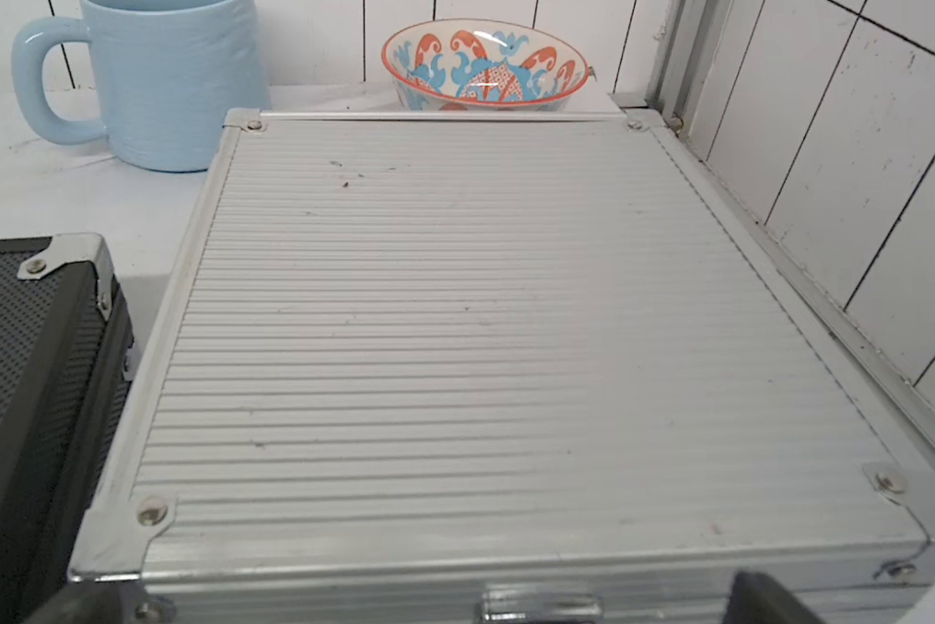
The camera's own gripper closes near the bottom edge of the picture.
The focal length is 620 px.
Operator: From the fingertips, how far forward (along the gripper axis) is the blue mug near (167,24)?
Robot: 27.0cm
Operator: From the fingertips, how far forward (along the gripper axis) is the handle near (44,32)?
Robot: 26.9cm
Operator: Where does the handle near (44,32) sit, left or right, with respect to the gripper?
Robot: left
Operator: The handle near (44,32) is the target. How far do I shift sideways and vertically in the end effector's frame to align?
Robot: 19.6cm to the left, then 4.2cm up
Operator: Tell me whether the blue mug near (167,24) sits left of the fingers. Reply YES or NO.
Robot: YES
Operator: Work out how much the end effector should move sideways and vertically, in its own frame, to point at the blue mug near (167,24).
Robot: 13.2cm to the left, then 4.6cm up
